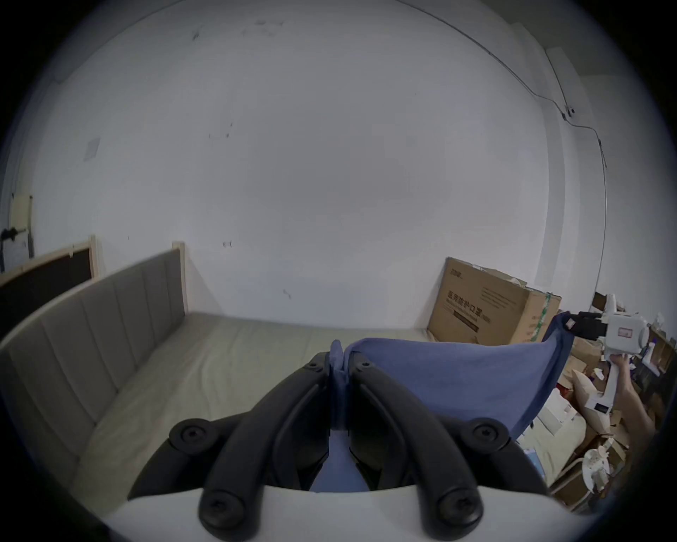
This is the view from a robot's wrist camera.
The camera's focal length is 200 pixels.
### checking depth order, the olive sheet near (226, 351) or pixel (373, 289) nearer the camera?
the olive sheet near (226, 351)

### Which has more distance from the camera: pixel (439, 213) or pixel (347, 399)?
pixel (439, 213)

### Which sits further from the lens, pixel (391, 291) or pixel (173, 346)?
pixel (391, 291)

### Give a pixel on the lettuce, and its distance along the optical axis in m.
can't see any lettuce

